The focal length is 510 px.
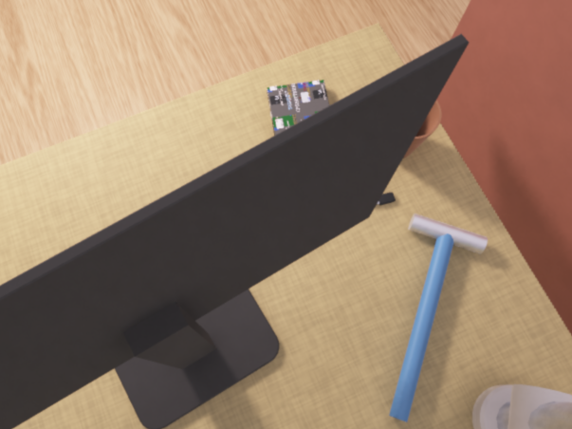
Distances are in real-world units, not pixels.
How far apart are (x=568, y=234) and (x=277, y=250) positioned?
0.742 m

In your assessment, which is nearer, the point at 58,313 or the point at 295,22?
the point at 58,313

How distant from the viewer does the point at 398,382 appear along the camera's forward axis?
2.332 ft

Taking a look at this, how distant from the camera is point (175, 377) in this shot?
70.9 cm

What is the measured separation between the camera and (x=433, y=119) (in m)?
0.777

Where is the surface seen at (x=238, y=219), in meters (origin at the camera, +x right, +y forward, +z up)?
(-0.035, 0.378, -0.004)

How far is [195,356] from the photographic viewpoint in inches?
26.53

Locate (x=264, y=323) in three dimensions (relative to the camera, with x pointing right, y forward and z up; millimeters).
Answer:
(-32, 737, -156)

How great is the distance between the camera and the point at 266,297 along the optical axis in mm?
759

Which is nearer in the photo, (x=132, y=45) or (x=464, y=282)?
(x=464, y=282)

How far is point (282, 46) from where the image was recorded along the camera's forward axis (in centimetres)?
167.1

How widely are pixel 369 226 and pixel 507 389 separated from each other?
0.952ft

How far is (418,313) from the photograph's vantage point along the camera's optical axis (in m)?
0.740

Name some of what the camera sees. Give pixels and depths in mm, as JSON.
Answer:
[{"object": "hammer", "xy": [429, 303], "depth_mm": 739}, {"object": "monitor", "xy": [147, 282], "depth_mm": 384}]

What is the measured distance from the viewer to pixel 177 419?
692mm

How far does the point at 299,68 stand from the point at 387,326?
1.494 ft

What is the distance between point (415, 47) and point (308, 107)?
989 millimetres
